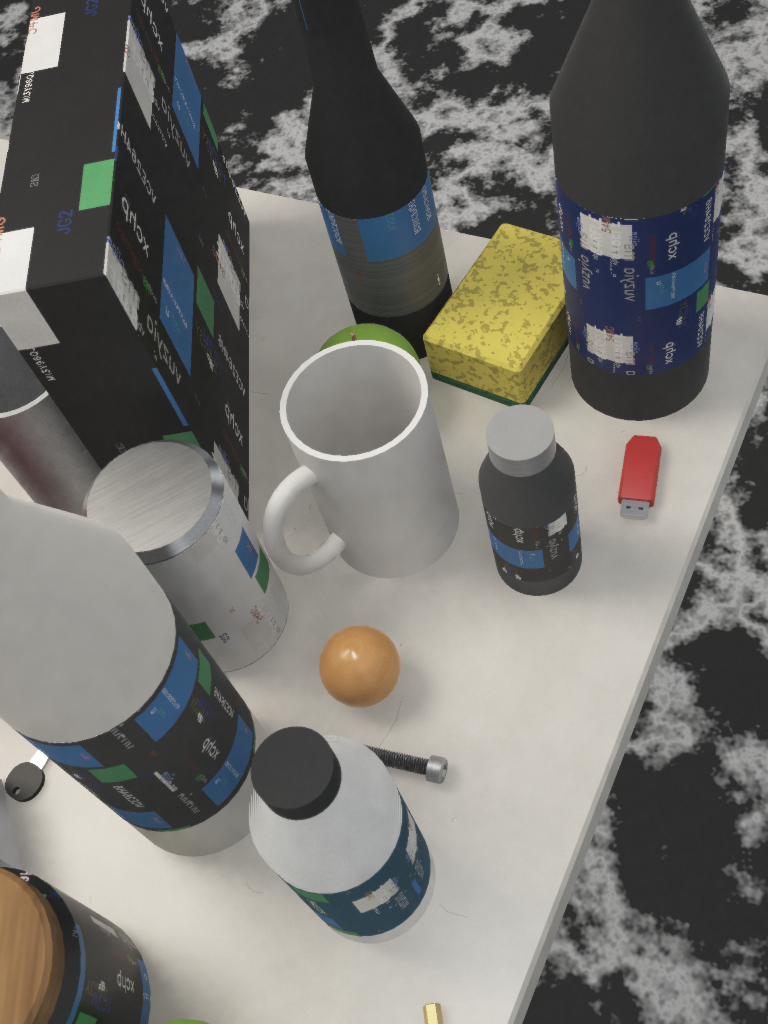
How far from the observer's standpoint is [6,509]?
0.365m

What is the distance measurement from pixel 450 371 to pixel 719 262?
38.84 inches

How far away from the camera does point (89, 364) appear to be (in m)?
0.515

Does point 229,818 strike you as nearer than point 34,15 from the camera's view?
Yes

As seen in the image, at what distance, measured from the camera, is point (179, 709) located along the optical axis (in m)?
0.450

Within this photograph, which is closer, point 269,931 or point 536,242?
point 269,931

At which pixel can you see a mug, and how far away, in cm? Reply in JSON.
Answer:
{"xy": [376, 490], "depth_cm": 54.0}

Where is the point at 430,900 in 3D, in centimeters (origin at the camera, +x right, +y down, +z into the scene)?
(2.1, 17.4, 51.8)

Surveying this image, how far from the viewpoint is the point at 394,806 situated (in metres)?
0.438

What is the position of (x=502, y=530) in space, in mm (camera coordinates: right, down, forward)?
(56, 9, 544)

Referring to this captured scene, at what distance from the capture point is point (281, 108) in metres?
1.859

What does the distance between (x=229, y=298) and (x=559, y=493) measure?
261 mm

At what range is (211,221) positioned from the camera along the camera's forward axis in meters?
0.667

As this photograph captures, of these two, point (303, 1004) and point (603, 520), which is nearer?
point (303, 1004)

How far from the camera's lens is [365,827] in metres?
0.425

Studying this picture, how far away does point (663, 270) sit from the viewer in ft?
1.760

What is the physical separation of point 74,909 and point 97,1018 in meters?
0.043

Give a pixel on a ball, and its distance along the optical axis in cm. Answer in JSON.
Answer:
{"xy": [359, 666], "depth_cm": 54.5}

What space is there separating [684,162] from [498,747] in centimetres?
27.6
